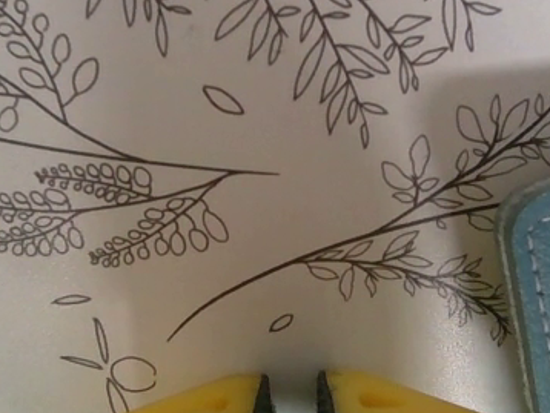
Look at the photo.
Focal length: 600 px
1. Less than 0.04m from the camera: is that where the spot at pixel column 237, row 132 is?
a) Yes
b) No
b) No
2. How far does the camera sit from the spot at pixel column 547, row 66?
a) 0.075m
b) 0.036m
a) 0.075m
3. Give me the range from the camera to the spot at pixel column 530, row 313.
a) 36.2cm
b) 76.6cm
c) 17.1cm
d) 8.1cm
d) 8.1cm
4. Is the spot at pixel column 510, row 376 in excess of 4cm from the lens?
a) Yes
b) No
a) Yes
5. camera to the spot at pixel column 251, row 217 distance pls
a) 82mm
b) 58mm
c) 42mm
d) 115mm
a) 82mm
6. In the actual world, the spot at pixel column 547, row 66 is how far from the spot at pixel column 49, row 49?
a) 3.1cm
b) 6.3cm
b) 6.3cm
